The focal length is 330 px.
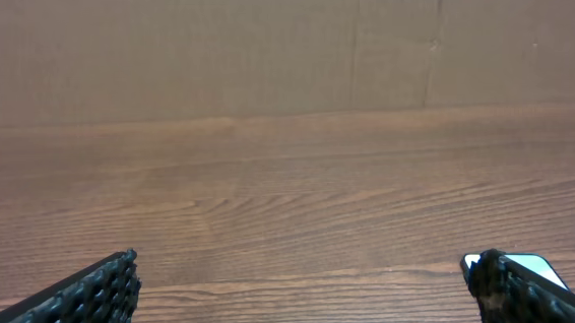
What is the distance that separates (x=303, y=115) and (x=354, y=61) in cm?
13.4

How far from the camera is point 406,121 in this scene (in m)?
0.584

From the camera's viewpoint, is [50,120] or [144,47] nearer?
[144,47]

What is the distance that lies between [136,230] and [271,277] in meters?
0.166

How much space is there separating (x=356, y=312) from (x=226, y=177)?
0.815ft

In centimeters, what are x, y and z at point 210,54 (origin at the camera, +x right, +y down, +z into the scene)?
(-13.3, -18.6, 57.2)

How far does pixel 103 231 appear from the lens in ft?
1.200

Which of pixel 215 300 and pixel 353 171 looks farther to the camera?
pixel 353 171

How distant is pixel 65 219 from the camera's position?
1.257ft

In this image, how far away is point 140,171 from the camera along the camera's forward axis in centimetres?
46.9

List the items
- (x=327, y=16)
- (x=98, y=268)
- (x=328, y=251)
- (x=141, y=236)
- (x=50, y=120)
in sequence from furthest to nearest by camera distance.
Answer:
1. (x=50, y=120)
2. (x=327, y=16)
3. (x=141, y=236)
4. (x=328, y=251)
5. (x=98, y=268)

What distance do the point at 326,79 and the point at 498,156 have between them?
1.007 ft

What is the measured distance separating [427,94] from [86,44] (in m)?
0.616

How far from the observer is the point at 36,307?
6.3 centimetres

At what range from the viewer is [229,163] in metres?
0.481

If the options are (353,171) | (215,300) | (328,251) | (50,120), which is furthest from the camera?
(50,120)

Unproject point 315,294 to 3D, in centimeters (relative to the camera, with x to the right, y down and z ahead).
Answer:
(2.4, 11.5, 28.8)

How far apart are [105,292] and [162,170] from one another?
417mm

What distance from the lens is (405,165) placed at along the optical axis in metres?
0.461

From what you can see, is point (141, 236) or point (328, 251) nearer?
point (328, 251)

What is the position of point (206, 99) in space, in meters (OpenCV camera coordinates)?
(-0.148, -0.115, 0.609)

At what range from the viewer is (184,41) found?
1.832 ft

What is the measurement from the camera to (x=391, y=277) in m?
0.299
